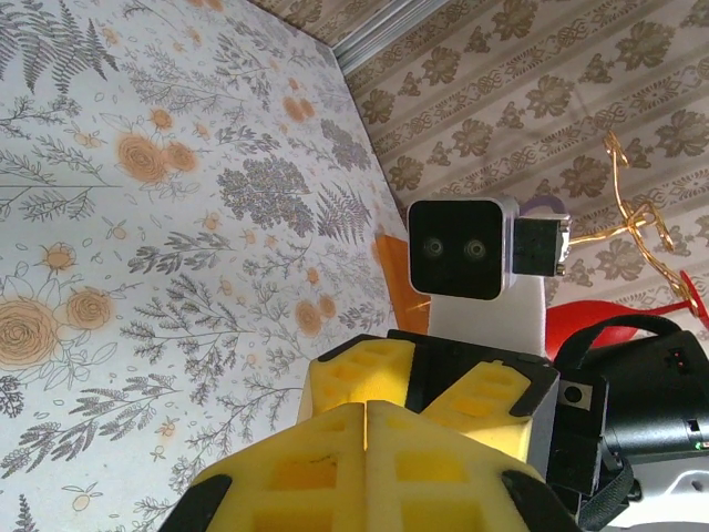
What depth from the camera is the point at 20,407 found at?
0.778 ft

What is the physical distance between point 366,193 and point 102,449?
0.519m

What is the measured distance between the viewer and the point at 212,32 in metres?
0.509

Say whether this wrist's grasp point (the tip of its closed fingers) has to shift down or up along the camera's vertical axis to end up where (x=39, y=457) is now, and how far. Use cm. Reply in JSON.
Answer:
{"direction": "down", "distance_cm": 7.1}

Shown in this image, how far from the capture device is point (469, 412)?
4.57 inches

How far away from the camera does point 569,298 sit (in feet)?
2.315

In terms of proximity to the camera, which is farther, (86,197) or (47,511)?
(86,197)

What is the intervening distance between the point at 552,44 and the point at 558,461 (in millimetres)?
704

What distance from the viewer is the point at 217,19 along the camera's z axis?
531 millimetres

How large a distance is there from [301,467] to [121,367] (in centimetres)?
26.7

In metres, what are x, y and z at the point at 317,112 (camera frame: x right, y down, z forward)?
(-0.063, -0.236, 0.658)

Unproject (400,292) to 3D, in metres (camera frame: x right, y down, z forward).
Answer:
(0.063, 0.038, 0.645)

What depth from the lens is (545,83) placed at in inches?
26.89

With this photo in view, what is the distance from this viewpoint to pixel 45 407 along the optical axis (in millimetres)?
247

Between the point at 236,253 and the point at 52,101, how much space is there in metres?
0.183

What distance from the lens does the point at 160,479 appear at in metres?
0.283

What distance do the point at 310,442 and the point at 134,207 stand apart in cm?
32.6

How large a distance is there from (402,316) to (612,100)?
453mm

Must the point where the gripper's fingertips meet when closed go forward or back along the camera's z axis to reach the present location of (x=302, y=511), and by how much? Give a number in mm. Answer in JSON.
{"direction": "back", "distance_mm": 34}

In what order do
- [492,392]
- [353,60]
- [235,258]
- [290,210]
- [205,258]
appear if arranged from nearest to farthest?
1. [492,392]
2. [205,258]
3. [235,258]
4. [290,210]
5. [353,60]

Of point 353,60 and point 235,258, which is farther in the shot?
point 353,60

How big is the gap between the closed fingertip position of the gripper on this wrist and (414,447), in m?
0.024

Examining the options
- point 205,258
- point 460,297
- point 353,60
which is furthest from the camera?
point 353,60

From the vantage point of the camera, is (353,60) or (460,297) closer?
(460,297)

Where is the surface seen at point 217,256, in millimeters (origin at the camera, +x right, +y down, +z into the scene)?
(-128, -9, 394)

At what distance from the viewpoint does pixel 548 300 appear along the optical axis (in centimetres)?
72.1

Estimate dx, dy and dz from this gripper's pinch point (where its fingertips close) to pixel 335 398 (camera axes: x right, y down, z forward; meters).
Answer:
(-0.009, 0.004, 0.031)
